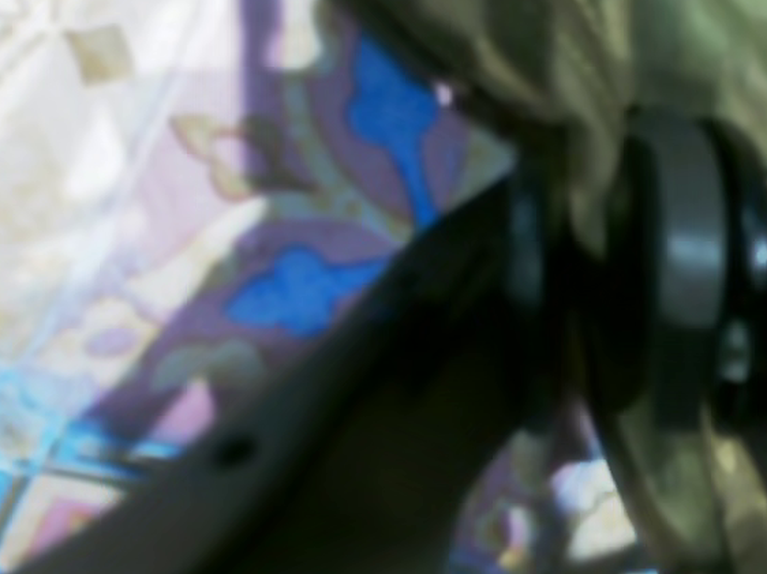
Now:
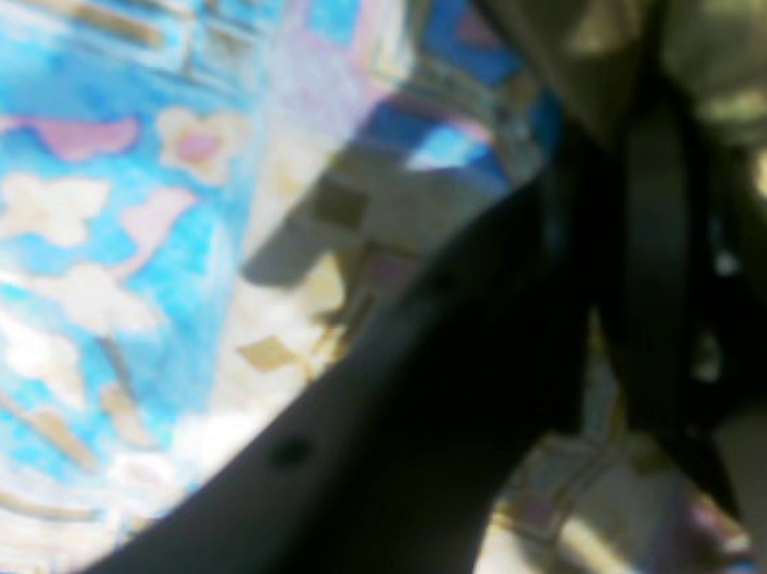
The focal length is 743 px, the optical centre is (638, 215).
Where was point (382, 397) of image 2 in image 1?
on the gripper
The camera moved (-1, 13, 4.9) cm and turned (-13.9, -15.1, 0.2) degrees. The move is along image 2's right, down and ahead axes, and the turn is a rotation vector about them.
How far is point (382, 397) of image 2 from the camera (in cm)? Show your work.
In image 1: it moves with the camera, so can't triangulate
Depth by eye ≈ 6.8 cm
